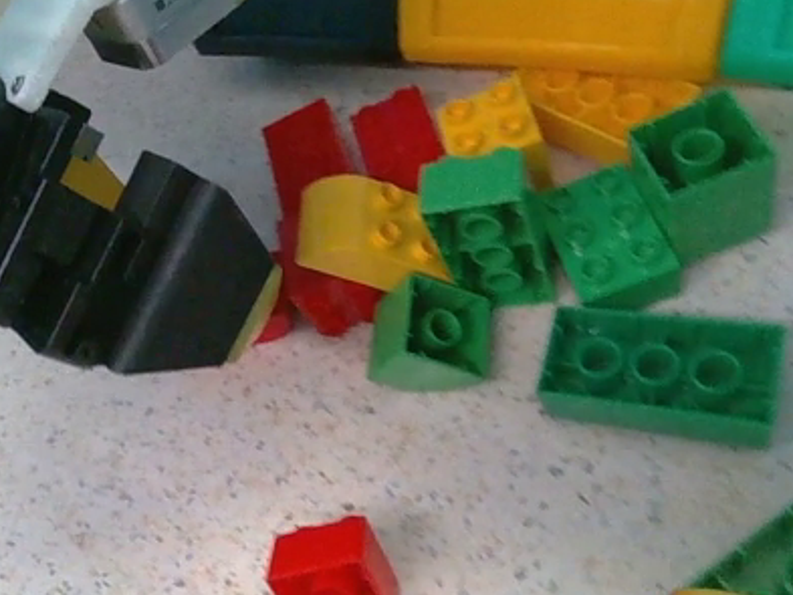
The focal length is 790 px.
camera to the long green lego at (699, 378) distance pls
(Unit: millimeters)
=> ~228 mm
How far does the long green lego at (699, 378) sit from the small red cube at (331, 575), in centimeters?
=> ~12.2 cm
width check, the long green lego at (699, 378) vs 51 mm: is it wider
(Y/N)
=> N
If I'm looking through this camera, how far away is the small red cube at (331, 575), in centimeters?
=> ~23.8 cm
